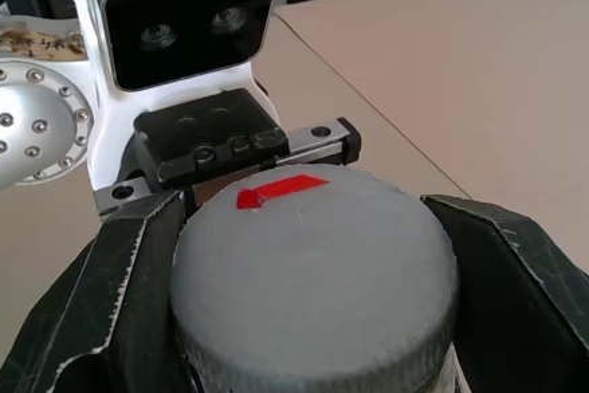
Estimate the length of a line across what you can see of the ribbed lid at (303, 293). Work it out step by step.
True size ≈ 4.3 cm
Edge pixels: (172, 293), (455, 293)
Size in the image = 455 − 172 = 283 px
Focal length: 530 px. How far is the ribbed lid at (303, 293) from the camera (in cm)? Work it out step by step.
Depth = focal length × true size ÷ size in the image = 530 × 4.3 ÷ 283 = 8.1 cm
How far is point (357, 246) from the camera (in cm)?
8.6
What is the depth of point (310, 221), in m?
0.091
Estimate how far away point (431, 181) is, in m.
0.411
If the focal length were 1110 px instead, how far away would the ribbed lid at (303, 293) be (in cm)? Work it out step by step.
Depth = focal length × true size ÷ size in the image = 1110 × 4.3 ÷ 283 = 16.9 cm
